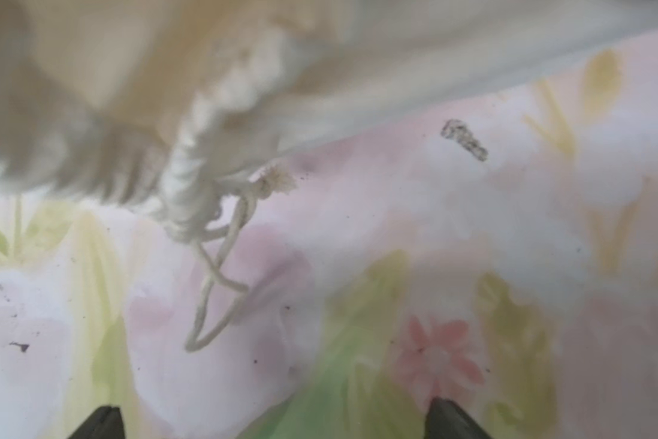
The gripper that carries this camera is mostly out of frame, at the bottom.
### In the approach direction, what's the distance between the fingertips and the pale drawstring in centimeters?
7.2 cm

